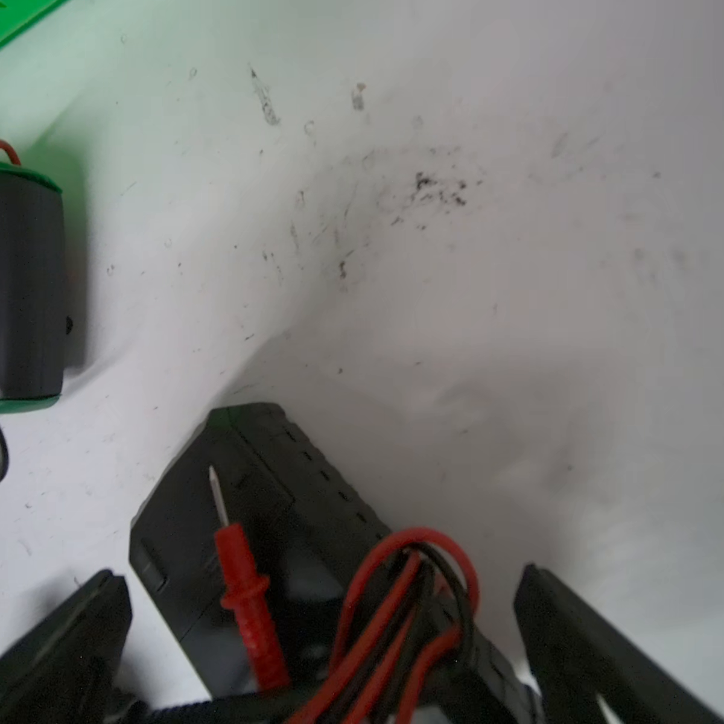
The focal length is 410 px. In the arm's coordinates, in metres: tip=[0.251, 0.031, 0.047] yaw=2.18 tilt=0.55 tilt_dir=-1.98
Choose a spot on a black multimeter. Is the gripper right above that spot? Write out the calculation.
Black multimeter: pixel (238, 501)
Going straight down, the gripper lands at: (321, 589)
Error right in the image ≈ -0.022 m
Error up in the image ≈ 0.017 m
Image right, in the arm's axes = (cos(yaw), sin(yaw)) = (cos(2.18), sin(2.18)) = (-0.572, 0.820)
Image up, in the arm's axes = (-sin(yaw), cos(yaw)) = (-0.820, -0.572)
Move = error right × image right + error up × image up = -0.022 × (-0.572, 0.820) + 0.017 × (-0.820, -0.572) = (-0.001, -0.028) m
New position = tip + move = (0.251, 0.031) + (-0.001, -0.028) = (0.250, 0.003) m
Distance to move = √((-0.001)² + (-0.028)²) = 0.028 m
Lined up (within 0.02 m)? 0.028 ≥ 0.02, so no
